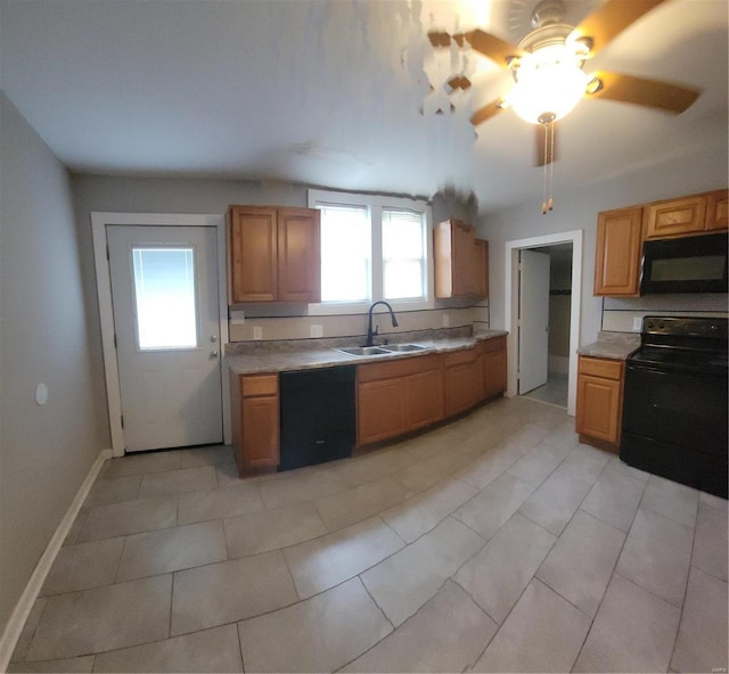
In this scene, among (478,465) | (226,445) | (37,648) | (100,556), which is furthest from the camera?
(226,445)

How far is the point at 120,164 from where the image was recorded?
213cm

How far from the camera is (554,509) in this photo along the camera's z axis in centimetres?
175

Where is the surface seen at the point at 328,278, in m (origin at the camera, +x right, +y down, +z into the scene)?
(-0.35, -0.57, 2.93)

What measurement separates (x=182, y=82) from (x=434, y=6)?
1.14m

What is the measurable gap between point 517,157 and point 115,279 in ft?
10.5

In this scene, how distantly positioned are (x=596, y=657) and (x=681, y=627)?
39 centimetres

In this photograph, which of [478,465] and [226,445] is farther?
[226,445]

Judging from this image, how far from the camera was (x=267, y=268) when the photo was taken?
93.4 inches

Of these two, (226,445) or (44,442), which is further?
(226,445)

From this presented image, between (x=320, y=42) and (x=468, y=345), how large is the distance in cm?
250

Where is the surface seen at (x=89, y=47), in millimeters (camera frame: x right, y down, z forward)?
(-1091, -1150, 1204)

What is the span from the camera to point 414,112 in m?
1.63

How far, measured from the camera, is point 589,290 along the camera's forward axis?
9.45ft

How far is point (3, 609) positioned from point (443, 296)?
11.4 feet

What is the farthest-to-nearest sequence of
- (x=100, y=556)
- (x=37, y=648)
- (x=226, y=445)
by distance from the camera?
(x=226, y=445), (x=100, y=556), (x=37, y=648)

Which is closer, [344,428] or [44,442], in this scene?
[44,442]

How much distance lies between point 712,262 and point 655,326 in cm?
46

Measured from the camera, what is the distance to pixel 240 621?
1162 mm

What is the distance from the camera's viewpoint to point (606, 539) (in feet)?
5.04

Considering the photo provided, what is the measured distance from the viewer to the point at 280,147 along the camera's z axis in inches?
78.7

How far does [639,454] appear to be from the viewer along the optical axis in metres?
2.11

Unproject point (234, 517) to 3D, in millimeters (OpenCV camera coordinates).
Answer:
(-749, 1037, 1743)
